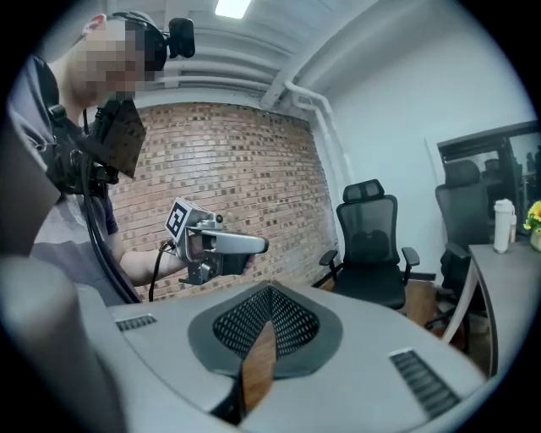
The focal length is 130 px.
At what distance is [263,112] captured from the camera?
1271 mm

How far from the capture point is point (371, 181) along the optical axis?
854mm

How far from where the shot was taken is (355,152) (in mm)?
1213

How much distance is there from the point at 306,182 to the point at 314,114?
110.7 cm

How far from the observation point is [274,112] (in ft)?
4.371

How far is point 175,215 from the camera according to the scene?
18.7 cm

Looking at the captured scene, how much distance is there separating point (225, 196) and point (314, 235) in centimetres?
106.1

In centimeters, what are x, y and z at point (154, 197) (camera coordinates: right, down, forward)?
(-86.1, -13.2, 73.7)

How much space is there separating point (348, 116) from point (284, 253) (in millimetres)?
1733

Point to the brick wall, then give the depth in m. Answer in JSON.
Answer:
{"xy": [237, 169], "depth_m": 1.072}

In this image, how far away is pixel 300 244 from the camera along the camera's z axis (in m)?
1.335

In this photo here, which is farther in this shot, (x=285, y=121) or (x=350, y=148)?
(x=285, y=121)

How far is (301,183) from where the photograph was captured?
4.681 feet

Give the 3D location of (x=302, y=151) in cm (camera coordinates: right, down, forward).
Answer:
(39.4, -80.8, 149.6)

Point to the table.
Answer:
(507,279)

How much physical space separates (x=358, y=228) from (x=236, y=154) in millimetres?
1244

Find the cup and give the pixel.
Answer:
[504,224]

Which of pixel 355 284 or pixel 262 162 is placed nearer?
pixel 355 284

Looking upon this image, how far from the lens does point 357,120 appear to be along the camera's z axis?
1.072 meters

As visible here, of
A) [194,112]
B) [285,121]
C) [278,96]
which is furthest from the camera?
[285,121]
